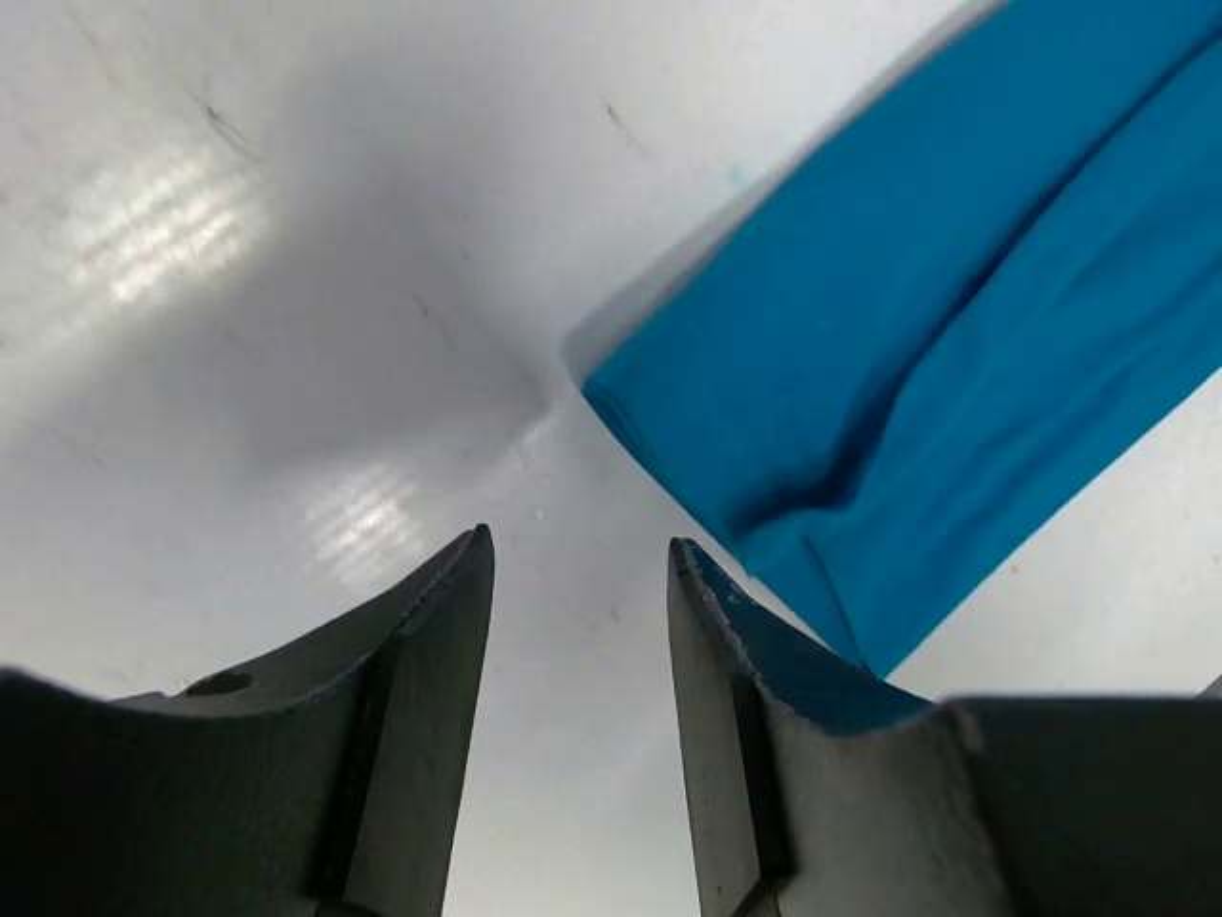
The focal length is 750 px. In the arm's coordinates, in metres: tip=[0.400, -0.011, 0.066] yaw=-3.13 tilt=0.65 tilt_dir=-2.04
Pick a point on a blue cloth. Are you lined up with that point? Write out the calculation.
Blue cloth: at (974, 297)
Where the gripper would land if lowered straight down: (519, 468)
Gap right in the image ≈ 0.130 m
Gap up in the image ≈ 0.044 m
Image right, in the arm's axes = (cos(yaw), sin(yaw)) = (cos(-3.13), sin(-3.13)) = (-1.000, -0.012)
Image up, in the arm's axes = (-sin(yaw), cos(yaw)) = (0.012, -1.000)
Move = gap right · image right + gap up · image up = 0.130 · (-1.000, -0.012) + 0.044 · (0.012, -1.000) = (-0.129, -0.046) m
New position = tip + move = (0.400, -0.011) + (-0.129, -0.046) = (0.271, -0.057) m
Length of the move = √((-0.129)² + (-0.046)²) = 0.137 m
Lined up (within 0.02 m)? 0.137 ≥ 0.02, so no
